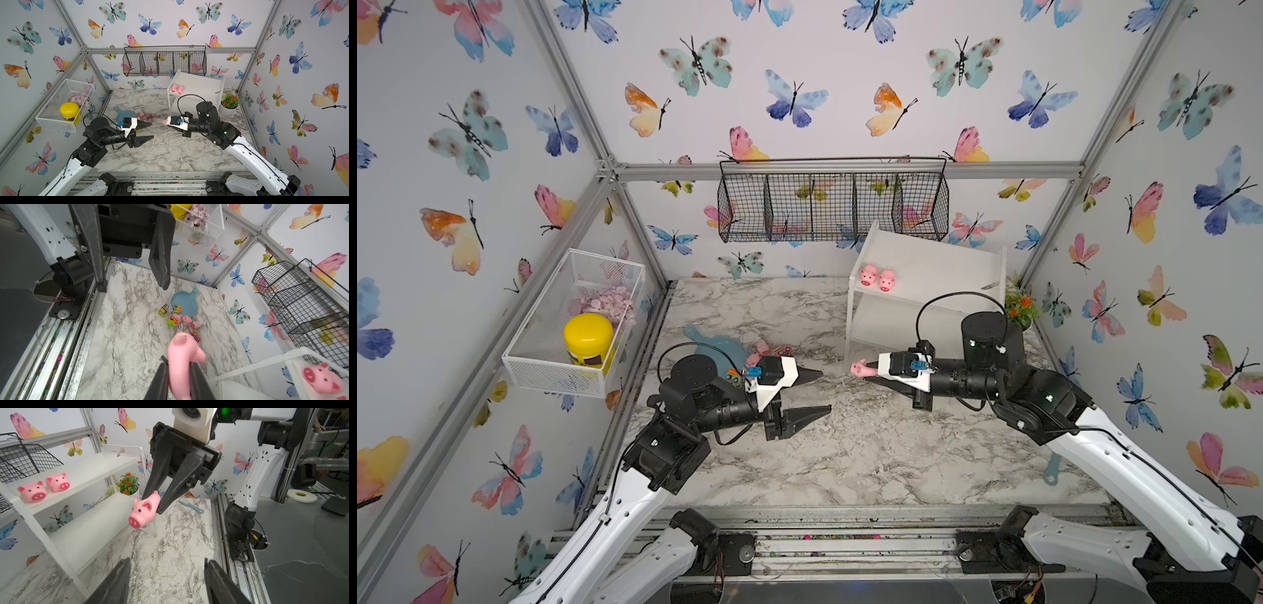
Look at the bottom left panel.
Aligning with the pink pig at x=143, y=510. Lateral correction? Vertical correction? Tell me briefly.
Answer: Roughly 2.3 cm to the left and 0.9 cm up.
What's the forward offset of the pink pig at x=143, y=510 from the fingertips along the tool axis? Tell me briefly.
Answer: Around 5.1 cm to go.
